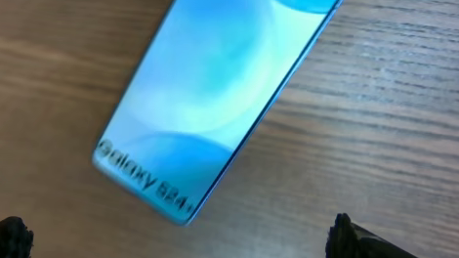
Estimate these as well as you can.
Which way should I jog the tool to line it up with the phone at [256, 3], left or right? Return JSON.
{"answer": "right"}
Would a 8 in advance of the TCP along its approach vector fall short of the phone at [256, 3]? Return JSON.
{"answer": false}
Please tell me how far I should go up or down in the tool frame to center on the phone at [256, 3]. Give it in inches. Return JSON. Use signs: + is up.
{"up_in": 2.2}
